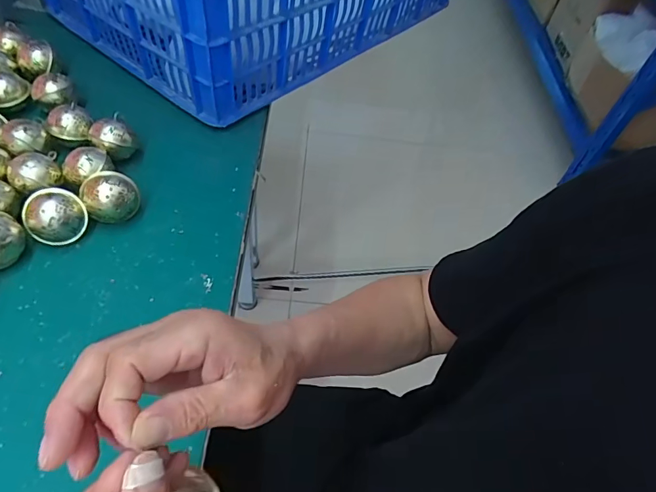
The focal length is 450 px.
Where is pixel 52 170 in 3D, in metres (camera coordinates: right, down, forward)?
(-0.335, -0.092, 0.548)

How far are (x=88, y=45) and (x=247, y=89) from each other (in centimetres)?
35.6

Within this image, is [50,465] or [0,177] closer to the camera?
[50,465]

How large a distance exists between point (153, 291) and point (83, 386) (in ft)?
0.90

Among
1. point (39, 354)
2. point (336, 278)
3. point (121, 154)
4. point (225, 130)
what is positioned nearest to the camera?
point (39, 354)

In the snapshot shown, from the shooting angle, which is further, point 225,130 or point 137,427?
point 225,130

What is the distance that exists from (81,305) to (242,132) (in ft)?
1.08

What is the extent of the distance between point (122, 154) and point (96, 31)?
1.237 feet

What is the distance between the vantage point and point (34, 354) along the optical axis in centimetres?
44.7

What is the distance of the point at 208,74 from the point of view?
609mm

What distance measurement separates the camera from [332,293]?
1.47 m

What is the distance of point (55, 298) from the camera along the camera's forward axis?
1.594 ft

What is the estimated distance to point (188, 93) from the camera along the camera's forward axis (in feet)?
2.23

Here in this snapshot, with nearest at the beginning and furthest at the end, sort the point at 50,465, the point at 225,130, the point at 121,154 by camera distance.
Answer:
1. the point at 50,465
2. the point at 121,154
3. the point at 225,130

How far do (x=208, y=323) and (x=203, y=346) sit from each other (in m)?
0.01

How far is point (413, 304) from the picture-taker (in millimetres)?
439

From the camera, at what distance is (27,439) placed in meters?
0.41

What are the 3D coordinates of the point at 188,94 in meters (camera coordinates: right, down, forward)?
(-0.208, -0.227, 0.677)

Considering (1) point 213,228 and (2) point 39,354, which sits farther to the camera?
(1) point 213,228

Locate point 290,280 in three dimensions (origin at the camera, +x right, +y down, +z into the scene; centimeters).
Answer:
(-12.0, 11.1, 145.8)

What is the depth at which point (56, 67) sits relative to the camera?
0.74 meters

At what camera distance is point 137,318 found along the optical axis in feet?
1.56

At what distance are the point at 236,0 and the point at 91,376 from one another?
52.1cm
